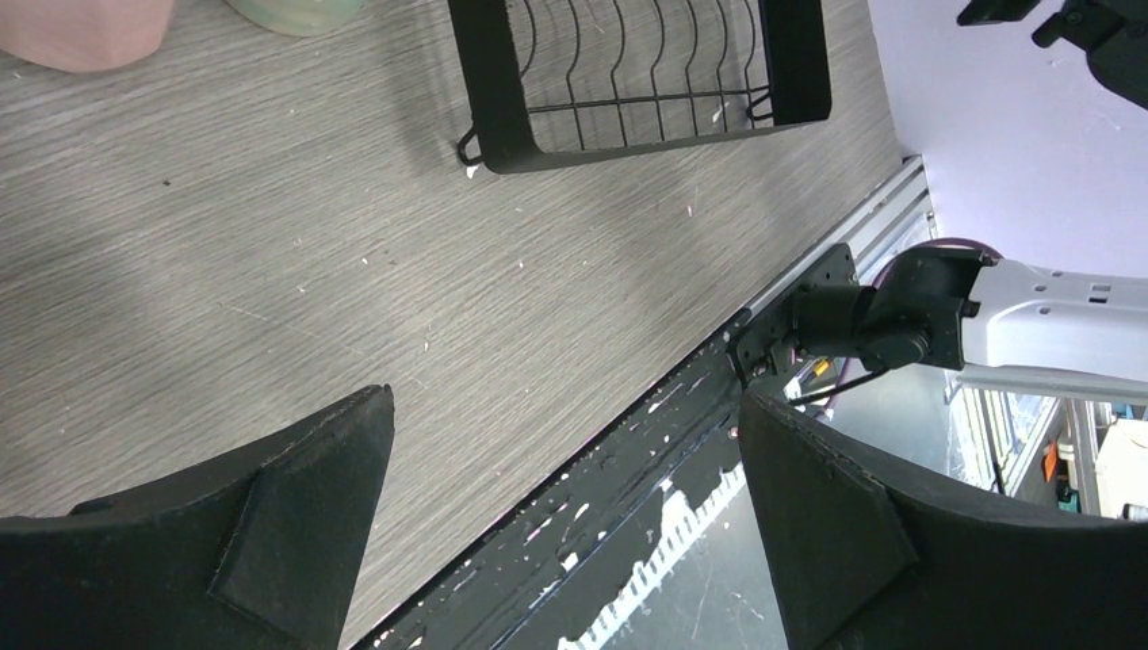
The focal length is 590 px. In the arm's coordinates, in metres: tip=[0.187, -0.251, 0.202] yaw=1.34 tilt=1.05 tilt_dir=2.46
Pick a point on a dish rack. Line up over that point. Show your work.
Dish rack: at (608, 80)
Going straight down, the gripper lands at: (344, 369)
Offset right in the picture: about 0.167 m
Offset up in the picture: about 0.192 m
Picture right, in the arm's axes = (cos(yaw), sin(yaw)) = (cos(1.34), sin(1.34)) = (0.229, 0.973)
Picture up, in the arm's axes = (-sin(yaw), cos(yaw)) = (-0.973, 0.229)
Move = offset right * picture right + offset up * picture up = 0.167 * (0.229, 0.973) + 0.192 * (-0.973, 0.229) = (-0.149, 0.206) m
Goal = tip + move = (0.187, -0.251) + (-0.149, 0.206) = (0.038, -0.045) m
Distance to move = sqrt((-0.149)^2 + 0.206^2) = 0.254 m
Lined up before moving (within 0.02 m)? 0.254 >= 0.02, so no
